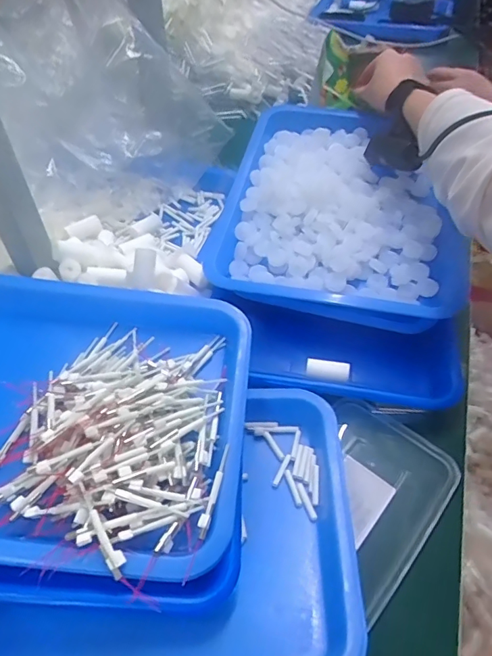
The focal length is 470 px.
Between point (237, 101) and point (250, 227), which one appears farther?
point (237, 101)

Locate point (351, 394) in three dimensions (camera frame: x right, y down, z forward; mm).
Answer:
(94, 59, 423)

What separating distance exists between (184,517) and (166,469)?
0.116ft

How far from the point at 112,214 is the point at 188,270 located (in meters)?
0.185

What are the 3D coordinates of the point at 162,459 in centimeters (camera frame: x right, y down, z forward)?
(-6.0, 9.4, 34.1)

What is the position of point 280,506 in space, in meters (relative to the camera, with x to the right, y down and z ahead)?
(0.027, 0.138, 0.365)

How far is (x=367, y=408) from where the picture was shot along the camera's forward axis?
0.435m

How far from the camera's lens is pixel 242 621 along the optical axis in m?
0.306

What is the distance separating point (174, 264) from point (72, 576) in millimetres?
319

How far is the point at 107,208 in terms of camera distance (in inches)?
24.47

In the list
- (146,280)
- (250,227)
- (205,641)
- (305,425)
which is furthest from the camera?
(250,227)

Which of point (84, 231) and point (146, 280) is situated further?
point (84, 231)

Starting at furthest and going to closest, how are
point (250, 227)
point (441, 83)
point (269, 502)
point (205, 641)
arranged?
point (441, 83)
point (250, 227)
point (269, 502)
point (205, 641)

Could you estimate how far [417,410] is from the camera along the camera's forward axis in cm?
41.3

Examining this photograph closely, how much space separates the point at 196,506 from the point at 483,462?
0.877 meters

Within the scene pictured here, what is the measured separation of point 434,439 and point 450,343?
3.70 inches

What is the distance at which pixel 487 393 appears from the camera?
0.989 m

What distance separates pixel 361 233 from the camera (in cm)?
51.4

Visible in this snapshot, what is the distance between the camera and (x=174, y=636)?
29.8 cm

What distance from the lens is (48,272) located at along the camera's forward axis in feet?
1.528

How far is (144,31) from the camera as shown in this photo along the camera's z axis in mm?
541

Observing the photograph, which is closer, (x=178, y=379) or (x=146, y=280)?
(x=178, y=379)

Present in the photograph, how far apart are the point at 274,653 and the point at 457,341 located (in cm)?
30.0
